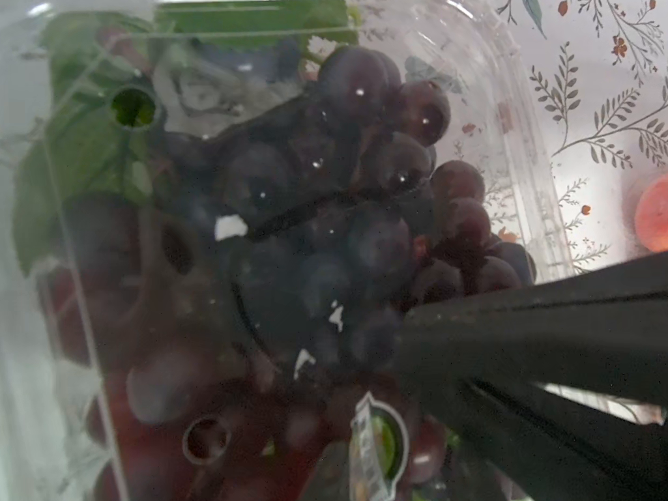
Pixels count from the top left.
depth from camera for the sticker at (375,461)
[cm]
9.4 centimeters

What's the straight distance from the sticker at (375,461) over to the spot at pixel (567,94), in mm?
213 millimeters

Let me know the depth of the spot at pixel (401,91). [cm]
11.8 centimeters

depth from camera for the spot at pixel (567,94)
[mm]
220 millimeters

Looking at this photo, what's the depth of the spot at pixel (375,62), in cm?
11.5 centimeters

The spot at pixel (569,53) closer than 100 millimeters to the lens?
Nope

